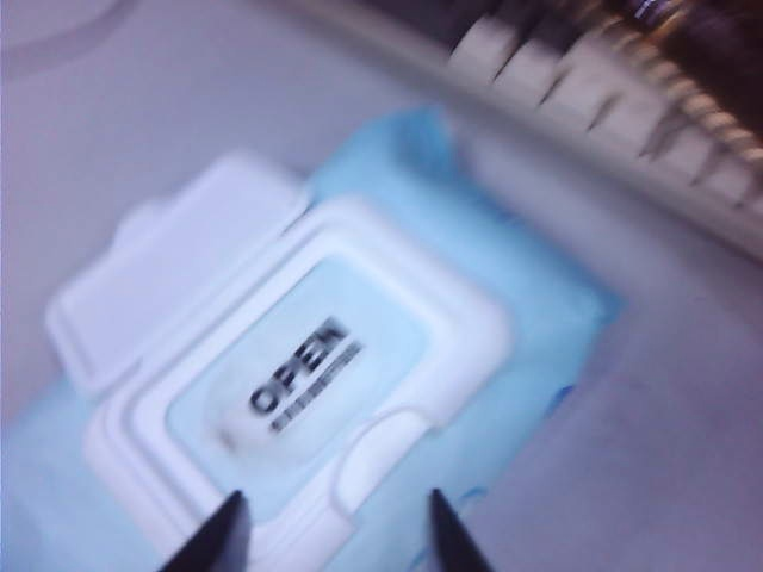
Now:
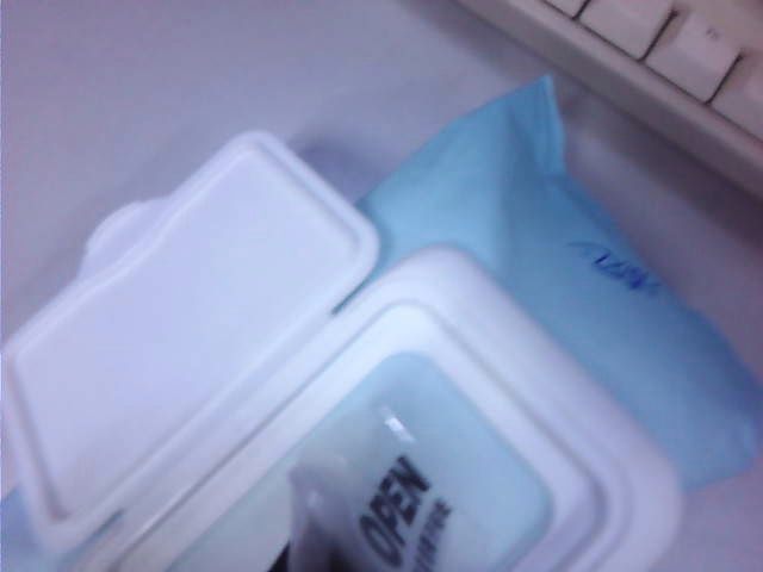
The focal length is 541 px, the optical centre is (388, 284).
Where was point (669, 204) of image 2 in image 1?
[576, 220]
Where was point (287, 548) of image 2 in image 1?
on the gripper
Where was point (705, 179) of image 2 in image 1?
[604, 203]
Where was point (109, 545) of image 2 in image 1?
[130, 381]
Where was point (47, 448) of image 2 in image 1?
[94, 340]
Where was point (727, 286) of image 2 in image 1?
[626, 281]
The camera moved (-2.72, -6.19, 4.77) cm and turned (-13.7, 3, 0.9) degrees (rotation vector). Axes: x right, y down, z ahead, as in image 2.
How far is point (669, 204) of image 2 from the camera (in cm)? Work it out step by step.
Match in image 1: (576, 220)
Lens distortion: small
Without the rotation = (576, 220) rotated by (13.7, -3, -0.9) degrees = (553, 82)
Shift in y = 82 - 204 = -122 px
Pixels from centre = 82 - 284 = -202 px
Depth = (focal length * move down - pixels from centre * move ahead) / shift = (541 * (-6.19) - (-202) * 4.77) / (-122) = (-3348.79 - (-963.54)) / (-122) = -2385.25 / (-122) = 19.6 cm
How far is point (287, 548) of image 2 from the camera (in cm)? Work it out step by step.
Match in image 1: it moves with the camera, so can't triangulate
Depth by eye ≈ 8.0 cm
